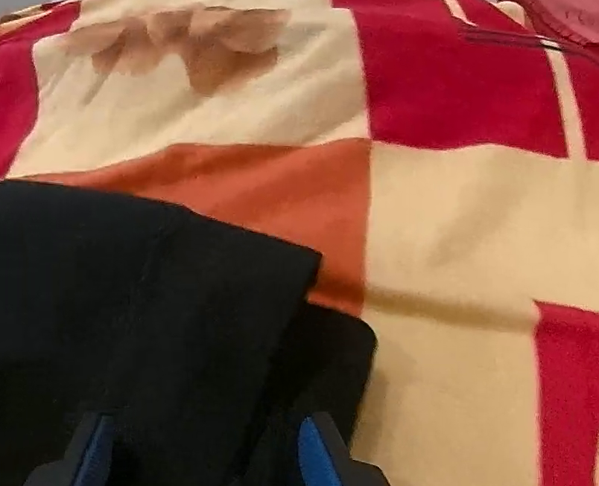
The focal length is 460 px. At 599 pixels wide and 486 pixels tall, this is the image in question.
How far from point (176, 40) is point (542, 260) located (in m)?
0.261

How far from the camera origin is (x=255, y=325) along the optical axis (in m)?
0.132

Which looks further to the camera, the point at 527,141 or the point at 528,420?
the point at 527,141

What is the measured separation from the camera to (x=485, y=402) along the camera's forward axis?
0.160m

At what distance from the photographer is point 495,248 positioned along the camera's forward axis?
214mm

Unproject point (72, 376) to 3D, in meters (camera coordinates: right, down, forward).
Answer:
(-0.070, 0.042, 0.127)

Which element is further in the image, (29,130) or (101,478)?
(29,130)

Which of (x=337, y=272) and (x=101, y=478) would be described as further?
(x=337, y=272)

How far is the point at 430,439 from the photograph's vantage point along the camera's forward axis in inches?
5.94

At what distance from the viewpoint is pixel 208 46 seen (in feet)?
0.936

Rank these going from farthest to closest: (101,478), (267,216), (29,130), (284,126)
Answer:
(29,130) → (284,126) → (267,216) → (101,478)

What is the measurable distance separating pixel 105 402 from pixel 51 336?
0.034 metres

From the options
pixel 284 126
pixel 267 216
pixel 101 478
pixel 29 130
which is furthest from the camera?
pixel 29 130

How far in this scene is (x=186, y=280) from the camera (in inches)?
5.49

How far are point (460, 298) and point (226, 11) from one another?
0.238m

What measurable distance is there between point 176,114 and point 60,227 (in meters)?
0.152

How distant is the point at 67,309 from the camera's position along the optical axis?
0.139 m

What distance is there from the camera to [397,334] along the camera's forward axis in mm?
183

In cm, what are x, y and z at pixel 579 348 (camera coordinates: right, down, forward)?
(12.9, 4.0, 17.6)

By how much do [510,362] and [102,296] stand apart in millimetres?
160

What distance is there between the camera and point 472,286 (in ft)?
0.648

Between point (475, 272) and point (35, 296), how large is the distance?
0.608 feet

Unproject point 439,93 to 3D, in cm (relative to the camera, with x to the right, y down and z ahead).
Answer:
(8.7, -9.0, 25.9)
